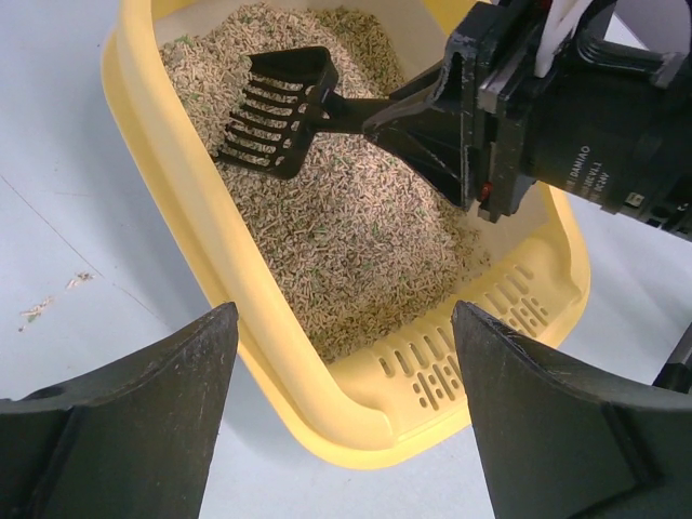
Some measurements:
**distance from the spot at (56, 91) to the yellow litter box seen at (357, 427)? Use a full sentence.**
Measured point to point, the spot at (56, 91) and the yellow litter box seen at (357, 427) are 34.9 centimeters apart.

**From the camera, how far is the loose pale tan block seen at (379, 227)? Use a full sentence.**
I don't see a loose pale tan block.

